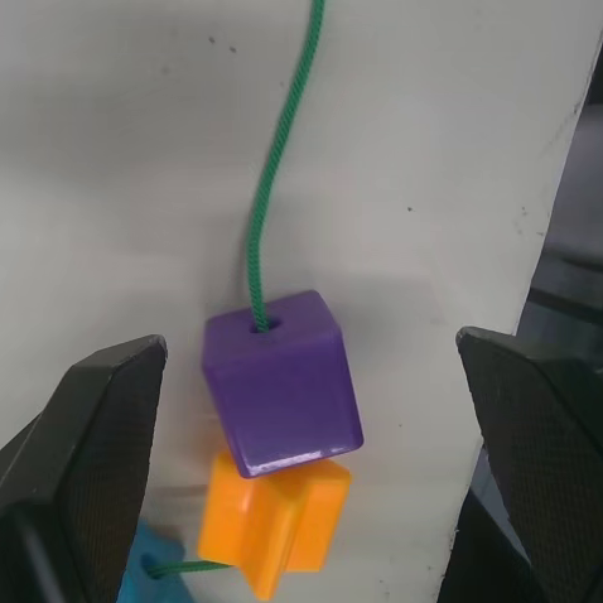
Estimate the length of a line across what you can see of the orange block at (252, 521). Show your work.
Physical span ≈ 3.3 cm
Opposite edges: (203, 512), (333, 538)
Span in the image = sqrt((333 - 203)^2 + (538 - 512)^2) = 133 px
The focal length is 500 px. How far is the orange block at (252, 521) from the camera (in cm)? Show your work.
Depth = focal length * physical span / span in the image = 500 * 3.3 / 133 = 12.4 cm
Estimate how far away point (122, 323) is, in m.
0.125
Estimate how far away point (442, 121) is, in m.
0.117
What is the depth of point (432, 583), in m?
0.163
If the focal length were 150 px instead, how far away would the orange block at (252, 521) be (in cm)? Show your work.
Depth = focal length * physical span / span in the image = 150 * 3.3 / 133 = 3.7 cm
